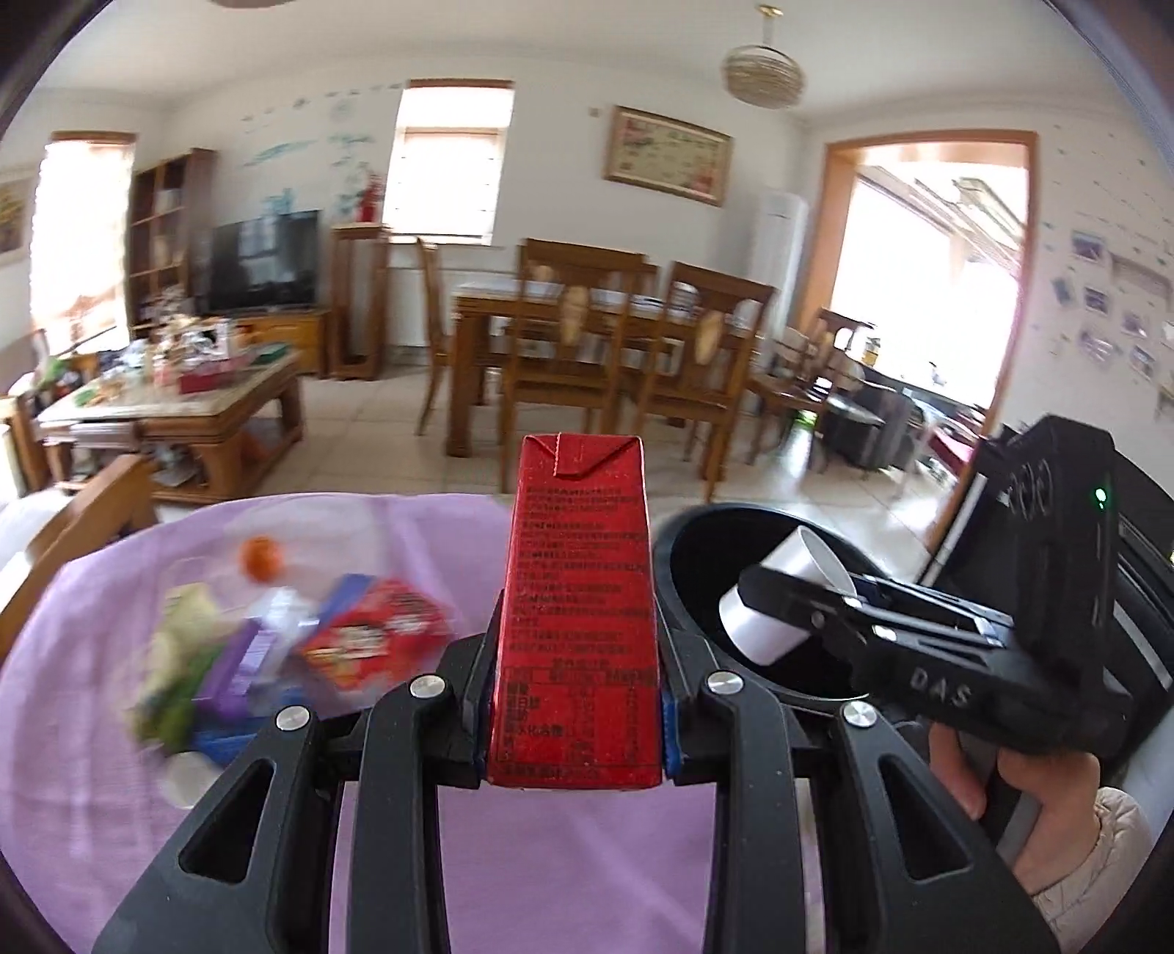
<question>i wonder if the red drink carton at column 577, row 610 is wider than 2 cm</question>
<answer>yes</answer>
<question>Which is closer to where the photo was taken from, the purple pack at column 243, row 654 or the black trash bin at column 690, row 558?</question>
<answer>purple pack</answer>
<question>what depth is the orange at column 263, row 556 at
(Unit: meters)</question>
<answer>0.276</answer>
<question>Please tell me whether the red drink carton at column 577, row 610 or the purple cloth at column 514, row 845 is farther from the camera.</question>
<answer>purple cloth</answer>
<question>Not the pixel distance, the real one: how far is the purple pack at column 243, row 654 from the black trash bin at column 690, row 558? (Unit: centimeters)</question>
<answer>38.1</answer>
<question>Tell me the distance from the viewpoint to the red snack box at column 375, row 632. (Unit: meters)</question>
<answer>0.237</answer>
